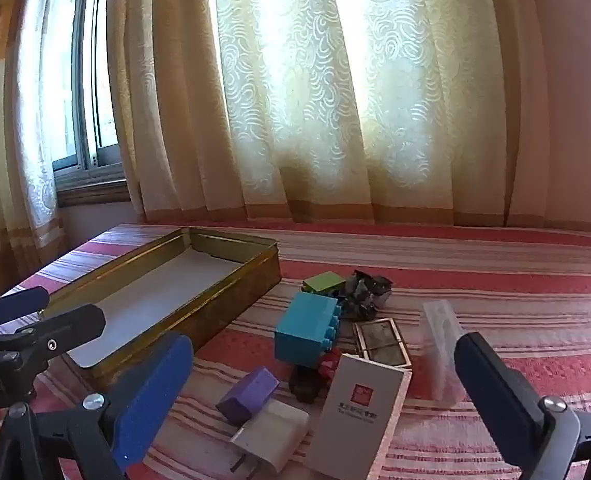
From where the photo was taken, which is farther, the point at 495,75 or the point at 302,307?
the point at 495,75

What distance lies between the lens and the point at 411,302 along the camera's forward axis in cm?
33.8

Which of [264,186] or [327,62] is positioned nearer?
[327,62]

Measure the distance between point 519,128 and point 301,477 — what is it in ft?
1.895

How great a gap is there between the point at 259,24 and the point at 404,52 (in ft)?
0.945

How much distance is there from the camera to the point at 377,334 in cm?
26.9

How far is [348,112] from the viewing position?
50.4 cm

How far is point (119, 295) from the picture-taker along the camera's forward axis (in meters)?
0.391

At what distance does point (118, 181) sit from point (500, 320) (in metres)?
0.920

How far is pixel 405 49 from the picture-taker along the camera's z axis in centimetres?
42.8

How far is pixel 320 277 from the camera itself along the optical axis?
0.352m

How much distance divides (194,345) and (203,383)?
1.92 inches

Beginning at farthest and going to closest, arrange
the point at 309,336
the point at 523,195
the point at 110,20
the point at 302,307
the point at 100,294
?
1. the point at 110,20
2. the point at 523,195
3. the point at 100,294
4. the point at 302,307
5. the point at 309,336

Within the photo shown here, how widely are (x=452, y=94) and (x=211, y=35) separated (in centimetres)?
45.9

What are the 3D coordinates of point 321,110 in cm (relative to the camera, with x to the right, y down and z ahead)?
(4.2, -22.3, 51.4)

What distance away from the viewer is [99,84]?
846 mm

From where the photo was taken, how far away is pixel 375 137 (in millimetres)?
530

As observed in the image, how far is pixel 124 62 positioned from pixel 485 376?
33.92 inches

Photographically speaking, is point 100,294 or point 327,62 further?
point 327,62

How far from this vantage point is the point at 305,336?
236 millimetres

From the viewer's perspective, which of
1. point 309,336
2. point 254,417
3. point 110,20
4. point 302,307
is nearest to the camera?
point 254,417

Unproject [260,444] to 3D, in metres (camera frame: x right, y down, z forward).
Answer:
(-0.025, 0.129, 0.171)

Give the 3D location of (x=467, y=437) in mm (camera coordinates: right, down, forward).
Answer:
(117, 140, 167)
